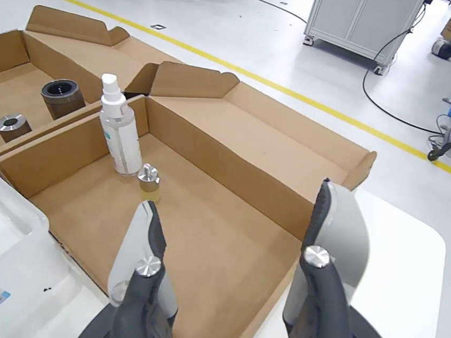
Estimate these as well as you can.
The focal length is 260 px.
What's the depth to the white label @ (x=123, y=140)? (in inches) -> Estimated at 12.8 inches.
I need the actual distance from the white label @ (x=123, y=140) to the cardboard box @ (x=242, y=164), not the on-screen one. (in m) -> It's about 0.156 meters.
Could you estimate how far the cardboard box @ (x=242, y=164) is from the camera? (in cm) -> It's about 35.0 centimeters away.
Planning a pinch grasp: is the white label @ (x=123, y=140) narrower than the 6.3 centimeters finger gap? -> Yes
